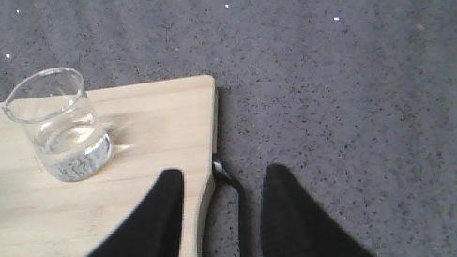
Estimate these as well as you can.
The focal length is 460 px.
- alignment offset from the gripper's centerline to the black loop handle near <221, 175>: Left by 3 mm and down by 93 mm.
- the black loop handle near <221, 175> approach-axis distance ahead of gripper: 153 mm.
